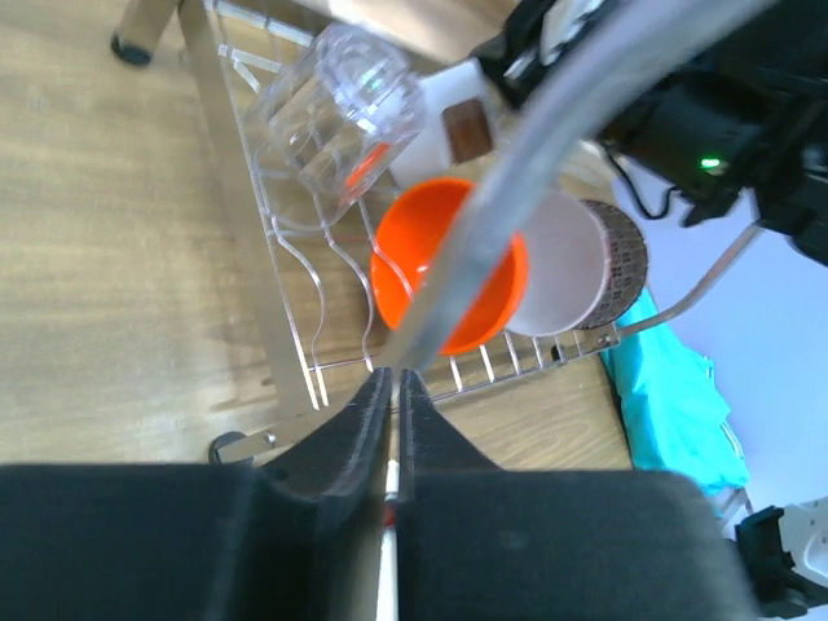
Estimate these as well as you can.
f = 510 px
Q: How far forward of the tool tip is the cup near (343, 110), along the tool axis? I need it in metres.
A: 0.15 m
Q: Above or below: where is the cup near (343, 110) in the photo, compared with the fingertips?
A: Above
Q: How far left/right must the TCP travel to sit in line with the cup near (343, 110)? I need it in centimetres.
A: Left 3 cm
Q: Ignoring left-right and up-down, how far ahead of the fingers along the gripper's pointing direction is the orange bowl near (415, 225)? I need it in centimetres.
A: 15 cm
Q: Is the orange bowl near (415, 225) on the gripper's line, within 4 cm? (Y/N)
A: N
